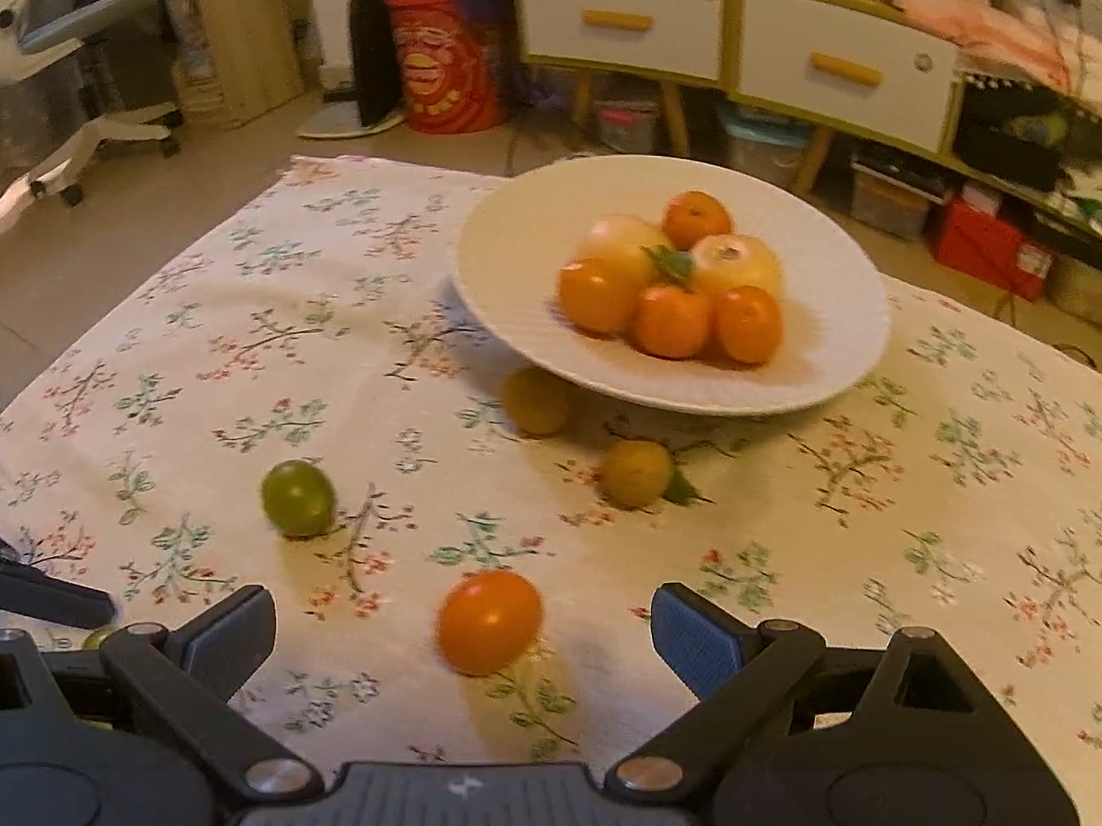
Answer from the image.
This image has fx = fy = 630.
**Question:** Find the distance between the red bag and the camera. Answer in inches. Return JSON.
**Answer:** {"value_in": 44.9}

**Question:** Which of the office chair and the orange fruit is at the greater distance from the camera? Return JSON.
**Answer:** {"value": "office chair"}

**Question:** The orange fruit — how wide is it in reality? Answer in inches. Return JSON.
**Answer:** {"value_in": 1.5}

